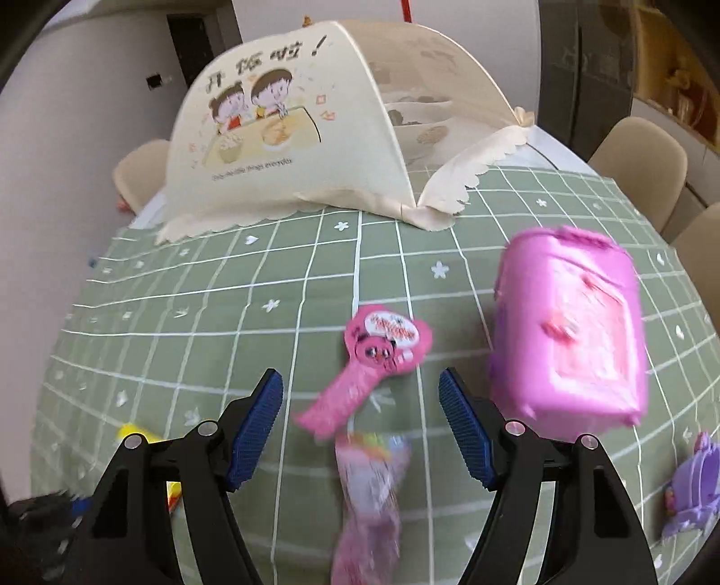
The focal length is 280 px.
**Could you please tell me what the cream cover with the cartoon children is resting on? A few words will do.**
On the table

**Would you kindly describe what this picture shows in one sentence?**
A gripper with two blue-padded fingers is held over a table with a green checked cloth, on which there are a pink case, small pink items, a purple object and a cream food cover printed with cartoon children.

**Depth reading at the surface at (182, 249)? Answer in cm. Roughly is fine. Don't use digits.**
Twenty-nine centimetres.

**Camera-to-pink plastic box at (572, 333) range? Answer in cm. Roughly is fine. Don't use digits.**
Eight centimetres.

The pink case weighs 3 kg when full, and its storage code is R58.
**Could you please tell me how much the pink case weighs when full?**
3 kg

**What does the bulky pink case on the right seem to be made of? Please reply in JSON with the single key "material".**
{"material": "plastic"}

